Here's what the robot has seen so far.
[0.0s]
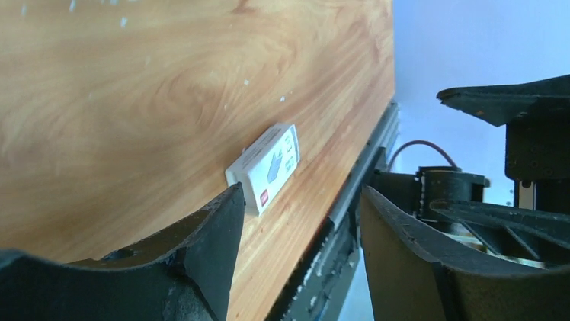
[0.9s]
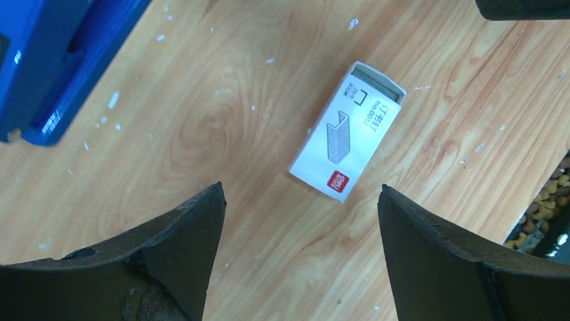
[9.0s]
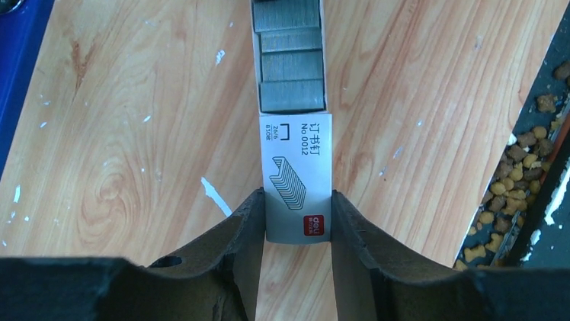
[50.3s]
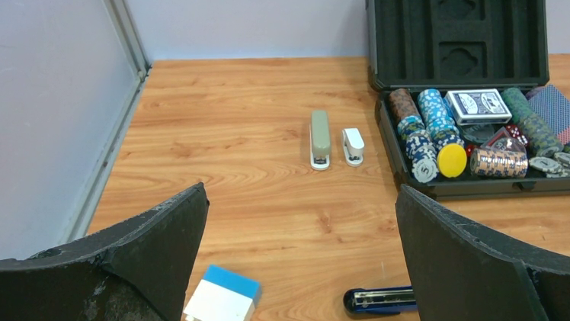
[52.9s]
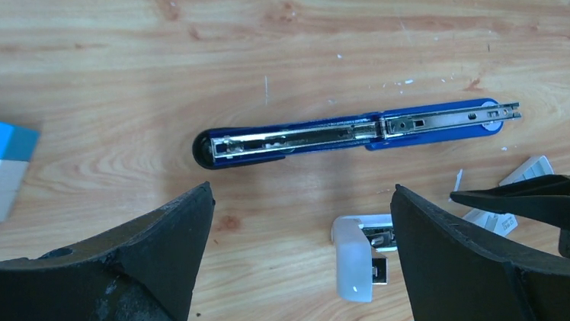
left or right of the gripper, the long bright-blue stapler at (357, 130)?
right
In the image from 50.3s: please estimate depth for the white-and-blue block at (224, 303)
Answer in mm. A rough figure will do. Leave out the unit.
350
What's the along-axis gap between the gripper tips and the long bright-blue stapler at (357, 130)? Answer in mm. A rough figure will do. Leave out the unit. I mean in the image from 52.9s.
92
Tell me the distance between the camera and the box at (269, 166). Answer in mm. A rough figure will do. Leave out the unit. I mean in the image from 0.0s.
193
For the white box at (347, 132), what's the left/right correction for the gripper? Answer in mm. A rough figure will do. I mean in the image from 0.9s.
right 21
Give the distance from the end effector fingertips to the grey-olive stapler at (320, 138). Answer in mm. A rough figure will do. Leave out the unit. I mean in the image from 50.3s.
354
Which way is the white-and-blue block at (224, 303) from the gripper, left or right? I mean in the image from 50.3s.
left
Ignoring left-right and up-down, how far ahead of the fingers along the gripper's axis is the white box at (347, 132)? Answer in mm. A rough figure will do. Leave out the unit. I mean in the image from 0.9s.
24
